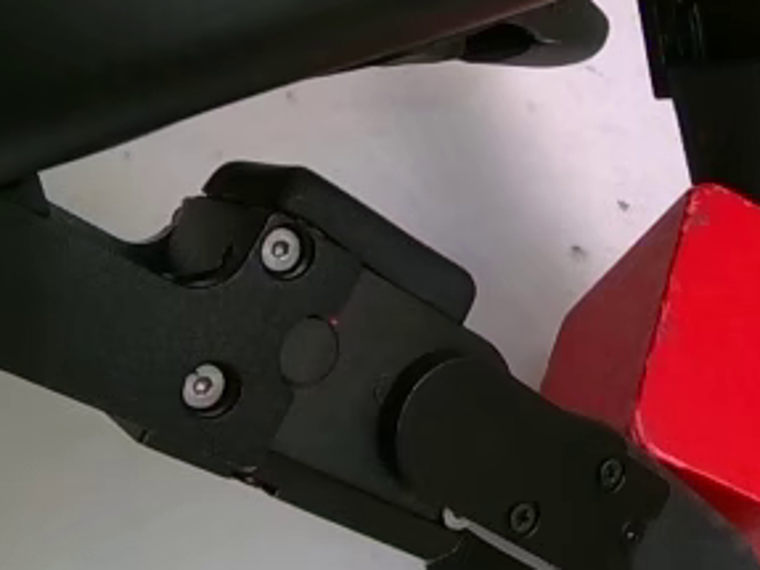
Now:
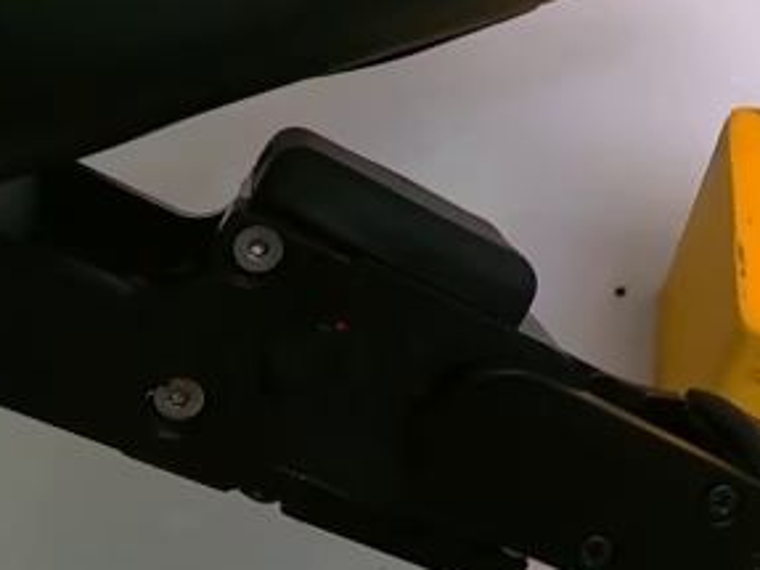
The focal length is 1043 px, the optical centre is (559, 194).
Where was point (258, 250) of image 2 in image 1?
on the gripper
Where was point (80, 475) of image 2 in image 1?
out of view
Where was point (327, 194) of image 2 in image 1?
on the gripper
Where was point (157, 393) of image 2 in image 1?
on the gripper
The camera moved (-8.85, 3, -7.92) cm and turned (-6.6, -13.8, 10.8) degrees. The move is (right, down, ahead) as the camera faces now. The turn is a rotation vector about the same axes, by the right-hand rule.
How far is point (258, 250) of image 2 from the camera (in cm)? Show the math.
Same point in image 1: it moves with the camera, so can't triangulate
Depth: about 8.2 cm
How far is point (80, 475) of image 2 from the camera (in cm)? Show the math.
Same point in image 1: out of view, so can't triangulate
Depth: about 16.1 cm
